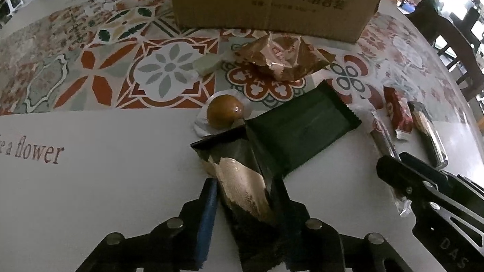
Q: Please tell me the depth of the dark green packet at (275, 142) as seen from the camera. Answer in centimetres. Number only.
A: 14.1
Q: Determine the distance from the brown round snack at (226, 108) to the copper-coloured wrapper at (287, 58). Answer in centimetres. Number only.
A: 6.7
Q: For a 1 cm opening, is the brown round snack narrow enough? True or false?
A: false
